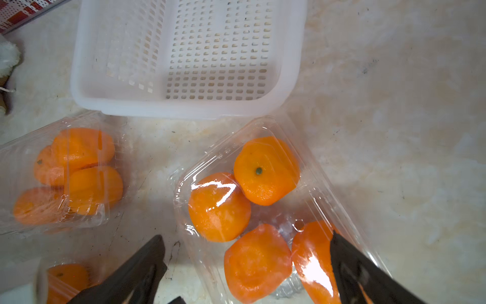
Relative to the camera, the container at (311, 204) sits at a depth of 21.9 centimetres.
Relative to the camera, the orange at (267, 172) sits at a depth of 18.5 centimetres.
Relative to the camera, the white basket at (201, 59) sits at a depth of 28.5 centimetres.
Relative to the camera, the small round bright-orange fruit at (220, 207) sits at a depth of 19.0 centimetres.
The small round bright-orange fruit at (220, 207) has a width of 6.5 centimetres.
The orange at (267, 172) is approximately 6.9 centimetres in width.
